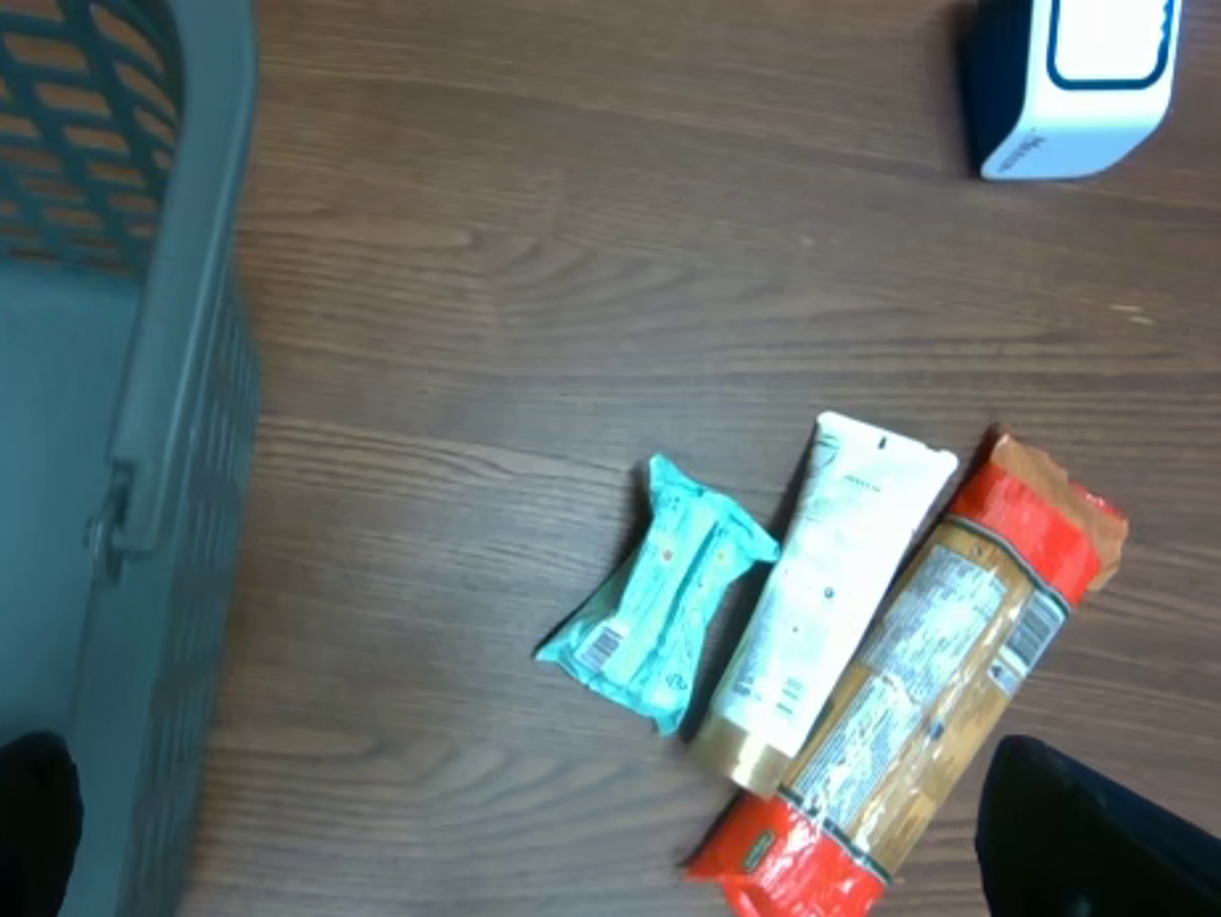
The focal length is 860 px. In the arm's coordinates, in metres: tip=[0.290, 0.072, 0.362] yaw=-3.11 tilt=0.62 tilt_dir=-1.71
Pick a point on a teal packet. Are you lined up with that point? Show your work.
Teal packet: pixel (627, 646)
Spot straight below the gripper: (433, 644)
Gap right in the picture ≈ 0.099 m
Gap up in the picture ≈ 0.000 m
Picture right, in the arm's axes = (cos(yaw), sin(yaw)) = (cos(-3.11), sin(-3.11)) = (-1.000, -0.032)
Picture up, in the arm's axes = (-sin(yaw), cos(yaw)) = (0.032, -1.000)
Move = gap right * picture right + gap up * picture up = 0.099 * (-1.000, -0.032) + 0.000 * (0.032, -1.000) = (-0.099, -0.003) m
Goal = tip + move = (0.290, 0.072) + (-0.099, -0.003) = (0.191, 0.069) m
Length of the move = sqrt((-0.099)^2 + (-0.003)^2) = 0.099 m
Lined up (within 0.02 m)? 0.099 >= 0.02, so no
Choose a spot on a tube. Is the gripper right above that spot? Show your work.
Tube: pixel (878, 474)
Spot straight below the gripper: (433, 644)
Gap right in the picture ≈ 0.237 m
Gap up in the picture ≈ 0.092 m
Picture right, in the arm's axes = (cos(yaw), sin(yaw)) = (cos(-3.11), sin(-3.11)) = (-1.000, -0.032)
Picture up, in the arm's axes = (-sin(yaw), cos(yaw)) = (0.032, -1.000)
Move = gap right * picture right + gap up * picture up = 0.237 * (-1.000, -0.032) + 0.092 * (0.032, -1.000) = (-0.234, -0.100) m
Goal = tip + move = (0.290, 0.072) + (-0.234, -0.100) = (0.056, -0.028) m
Length of the move = sqrt((-0.234)^2 + (-0.100)^2) = 0.254 m
Lined up (within 0.02 m)? 0.254 >= 0.02, so no
